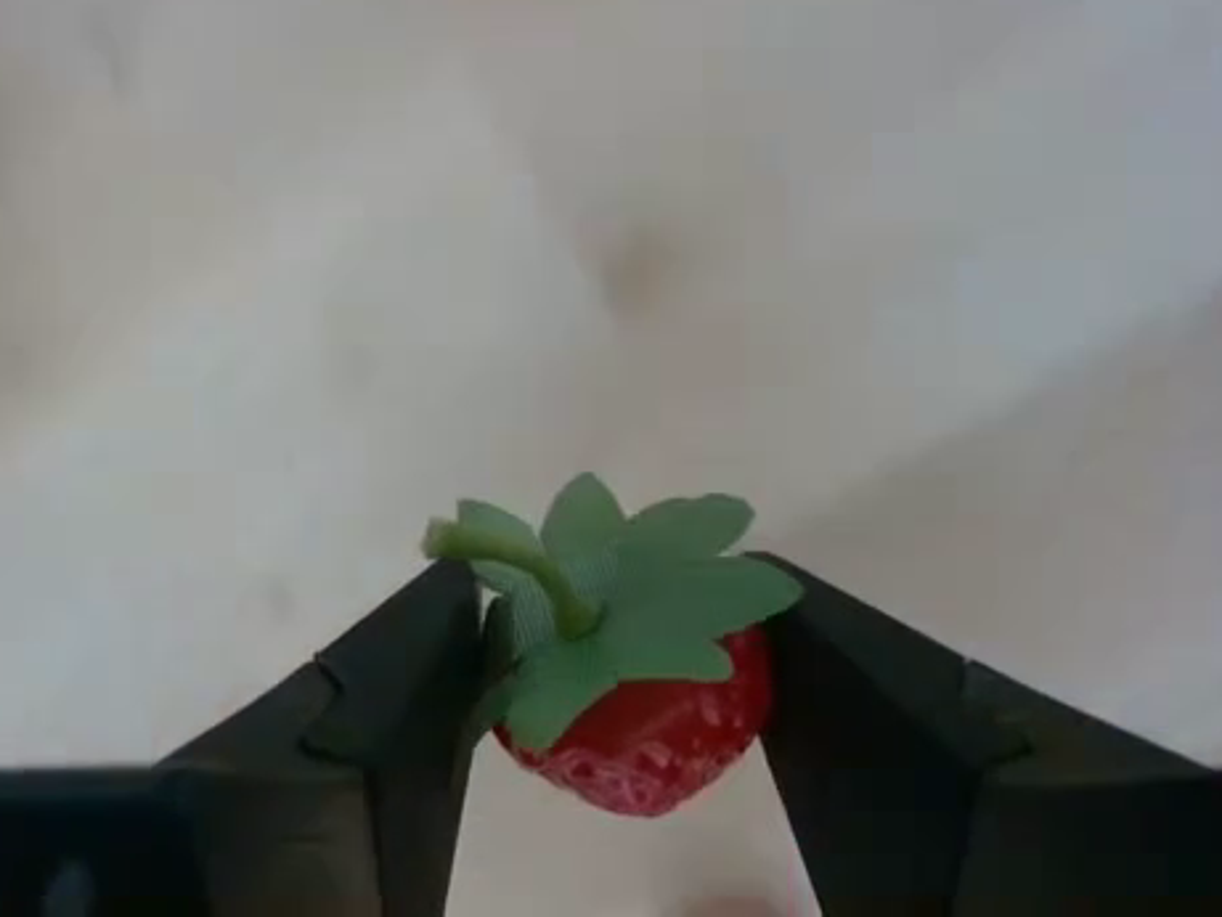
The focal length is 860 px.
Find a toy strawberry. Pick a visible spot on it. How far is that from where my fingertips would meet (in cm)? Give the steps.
Where the fingertips would meet: at (619, 598), depth: about 11.0 cm
Toy strawberry: at (637, 706), depth: about 9.1 cm
Forward = object depth - fingertip depth = 9.1 - 11.0 = -1.9 cm
Right of the fingertips: about 0.0 cm
Down from the fingertips: about 0.8 cm
Straight-line distance = sqrt(forward^2 + right^2 + down^2) = sqrt((-1.9)^2 + 0.0^2 + 0.8^2) = 2.1 cm
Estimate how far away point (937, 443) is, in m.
0.142
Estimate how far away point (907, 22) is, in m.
0.131
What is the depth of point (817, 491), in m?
0.146
